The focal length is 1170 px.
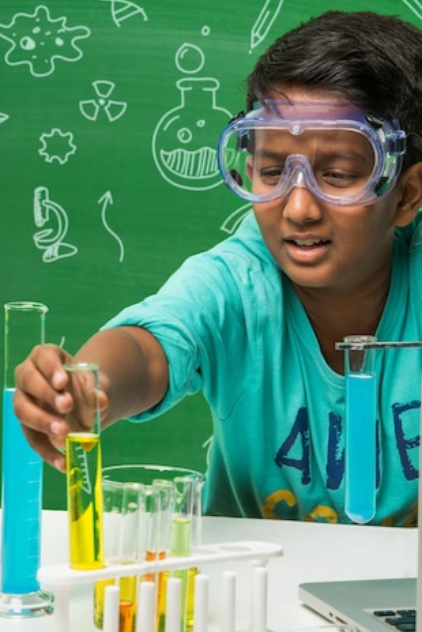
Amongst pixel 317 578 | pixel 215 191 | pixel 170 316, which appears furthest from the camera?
pixel 215 191

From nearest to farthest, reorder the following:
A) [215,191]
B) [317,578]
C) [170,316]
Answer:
1. [317,578]
2. [170,316]
3. [215,191]

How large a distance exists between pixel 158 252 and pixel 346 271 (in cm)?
118

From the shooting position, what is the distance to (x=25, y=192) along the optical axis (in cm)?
288

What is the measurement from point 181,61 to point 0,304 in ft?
2.42

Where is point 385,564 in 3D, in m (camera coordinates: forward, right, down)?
(1.35, 0.20, 0.29)

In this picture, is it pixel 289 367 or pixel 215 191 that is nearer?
pixel 289 367

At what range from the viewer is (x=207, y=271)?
175cm

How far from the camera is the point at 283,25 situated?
278cm

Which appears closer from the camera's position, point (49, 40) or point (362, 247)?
point (362, 247)

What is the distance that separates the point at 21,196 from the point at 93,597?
187cm

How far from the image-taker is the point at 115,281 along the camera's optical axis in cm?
285

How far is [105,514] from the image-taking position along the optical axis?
100cm

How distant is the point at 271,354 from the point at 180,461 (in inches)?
42.6

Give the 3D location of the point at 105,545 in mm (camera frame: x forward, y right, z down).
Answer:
(996, -91, 197)

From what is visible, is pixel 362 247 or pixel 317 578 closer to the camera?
pixel 317 578

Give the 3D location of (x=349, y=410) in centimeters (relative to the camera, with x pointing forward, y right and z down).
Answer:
(114, 14, 9)

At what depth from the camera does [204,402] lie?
2807mm

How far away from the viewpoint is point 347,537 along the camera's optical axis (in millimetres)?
1467

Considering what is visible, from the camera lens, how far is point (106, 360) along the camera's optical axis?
139 centimetres

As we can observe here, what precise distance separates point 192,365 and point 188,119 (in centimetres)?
132

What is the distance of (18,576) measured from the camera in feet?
3.74

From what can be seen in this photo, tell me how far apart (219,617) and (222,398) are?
70cm
